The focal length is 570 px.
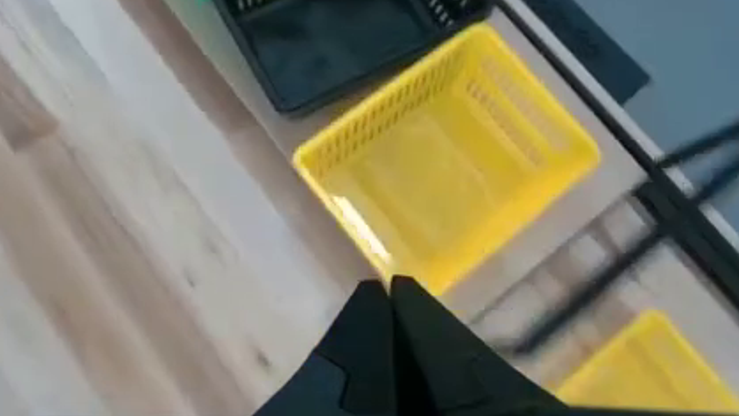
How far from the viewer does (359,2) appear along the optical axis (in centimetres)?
41.4

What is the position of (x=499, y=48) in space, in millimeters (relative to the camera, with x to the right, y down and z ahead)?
(78, -97, 354)

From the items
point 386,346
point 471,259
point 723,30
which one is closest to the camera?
point 386,346

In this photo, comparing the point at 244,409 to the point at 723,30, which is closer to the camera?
the point at 244,409

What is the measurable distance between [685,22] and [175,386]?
1.639m

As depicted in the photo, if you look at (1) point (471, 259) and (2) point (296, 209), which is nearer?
(1) point (471, 259)

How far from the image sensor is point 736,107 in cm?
151.1

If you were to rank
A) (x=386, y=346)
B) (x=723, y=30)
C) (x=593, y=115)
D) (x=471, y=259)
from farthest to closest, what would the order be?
(x=723, y=30) > (x=593, y=115) > (x=471, y=259) > (x=386, y=346)

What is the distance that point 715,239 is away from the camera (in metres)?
0.441

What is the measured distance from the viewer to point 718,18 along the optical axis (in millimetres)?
1576

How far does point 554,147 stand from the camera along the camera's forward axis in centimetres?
37.1

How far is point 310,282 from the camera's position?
410 millimetres

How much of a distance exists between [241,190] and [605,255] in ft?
0.905

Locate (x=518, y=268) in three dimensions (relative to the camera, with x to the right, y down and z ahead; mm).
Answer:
(99, 40, 390)

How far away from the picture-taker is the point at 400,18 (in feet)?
1.360

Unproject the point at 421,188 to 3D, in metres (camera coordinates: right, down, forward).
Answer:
(0.035, -0.013, 0.395)

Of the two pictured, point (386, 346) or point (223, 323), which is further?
point (223, 323)

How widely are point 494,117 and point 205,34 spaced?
0.213 metres

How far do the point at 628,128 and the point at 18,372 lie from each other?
47.5cm

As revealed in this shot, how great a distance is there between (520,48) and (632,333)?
0.213 m

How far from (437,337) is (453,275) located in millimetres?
265

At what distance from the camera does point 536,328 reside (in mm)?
419

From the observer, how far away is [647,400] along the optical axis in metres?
0.396
